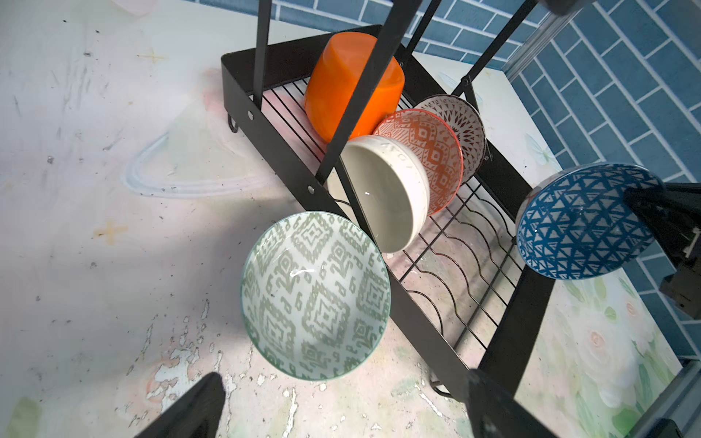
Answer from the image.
Operator: Depth-wise, the orange-red patterned bowl at [414, 126] or the plain cream bowl at [385, 171]: which comes first?
Robot: The plain cream bowl
Operator: narrower than 0.21 meters, the grey-green patterned bowl at [315, 280]? True or false?
Robot: True
